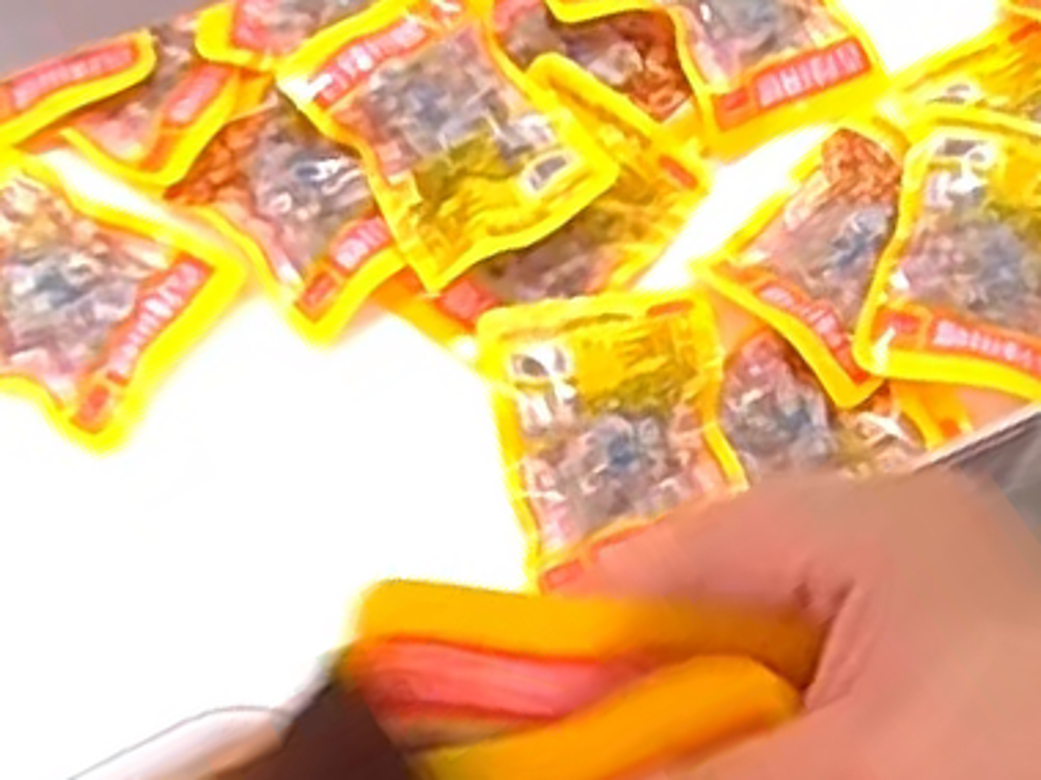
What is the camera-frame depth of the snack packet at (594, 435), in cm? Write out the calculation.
Opposite edges: (511, 310), (566, 561)
Real size parallel to the image plane ≈ 9.1 cm
Size in the image = √((566 - 511)² + (561 - 310)²) = 257 px
Focal length ≈ 1600 px
Distance from the camera = focal length × real size / size in the image = 1600 × 9.1 / 257 = 56.7 cm
